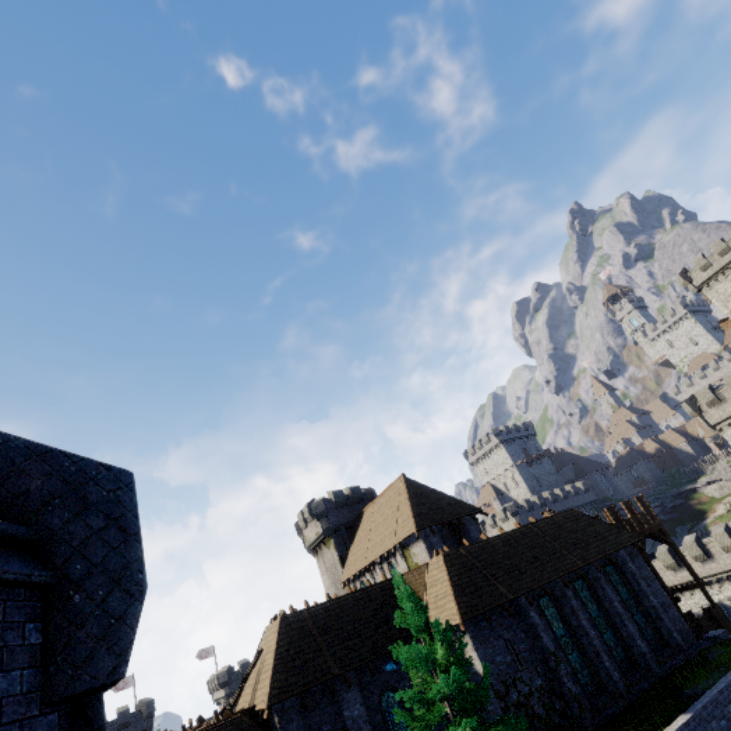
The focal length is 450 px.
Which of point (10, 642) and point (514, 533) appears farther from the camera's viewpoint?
point (514, 533)

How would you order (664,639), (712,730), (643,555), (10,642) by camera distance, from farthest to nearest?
(643,555)
(664,639)
(712,730)
(10,642)

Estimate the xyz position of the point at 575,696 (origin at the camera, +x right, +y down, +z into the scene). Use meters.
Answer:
(9.77, 15.58, 21.50)

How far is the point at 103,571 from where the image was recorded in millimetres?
3766

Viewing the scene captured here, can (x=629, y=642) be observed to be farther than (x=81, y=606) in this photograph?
Yes

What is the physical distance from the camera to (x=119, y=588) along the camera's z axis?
148 inches

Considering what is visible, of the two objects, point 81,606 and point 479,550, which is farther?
point 479,550

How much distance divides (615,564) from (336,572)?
90.6 feet

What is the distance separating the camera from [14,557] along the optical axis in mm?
3304

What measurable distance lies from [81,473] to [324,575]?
163ft

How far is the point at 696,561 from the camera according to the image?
148ft

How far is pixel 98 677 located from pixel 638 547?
33.5m

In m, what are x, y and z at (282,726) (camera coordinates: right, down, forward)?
(-3.57, 15.25, 18.71)

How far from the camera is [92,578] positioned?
3.69m

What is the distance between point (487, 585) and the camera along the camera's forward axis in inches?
936

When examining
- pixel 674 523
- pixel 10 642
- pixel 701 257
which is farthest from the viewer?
pixel 674 523

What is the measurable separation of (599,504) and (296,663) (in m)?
75.4

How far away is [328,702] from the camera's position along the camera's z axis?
66.0ft

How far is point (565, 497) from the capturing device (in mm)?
77457

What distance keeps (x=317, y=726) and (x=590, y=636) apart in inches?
573

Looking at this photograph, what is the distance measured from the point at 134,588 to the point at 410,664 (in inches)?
620

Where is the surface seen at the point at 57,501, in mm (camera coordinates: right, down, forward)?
(-2762, 1222, 3860)

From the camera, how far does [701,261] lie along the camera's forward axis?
193ft
